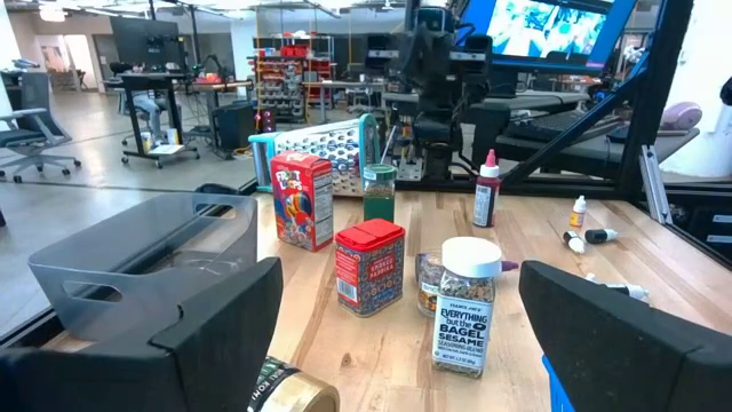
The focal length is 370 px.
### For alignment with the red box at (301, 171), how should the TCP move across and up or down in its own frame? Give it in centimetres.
Move the gripper 10.2 centimetres left and 6.5 centimetres down.

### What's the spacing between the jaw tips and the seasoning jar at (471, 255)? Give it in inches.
About 8.0 inches.

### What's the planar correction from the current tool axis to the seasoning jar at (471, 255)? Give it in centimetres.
You'd move 7.2 centimetres right and 8.2 centimetres down.

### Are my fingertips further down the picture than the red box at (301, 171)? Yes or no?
Yes.

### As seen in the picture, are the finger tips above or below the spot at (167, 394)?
In the picture, the finger tips are above the spot at (167, 394).

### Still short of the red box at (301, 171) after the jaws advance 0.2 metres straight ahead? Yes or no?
Yes

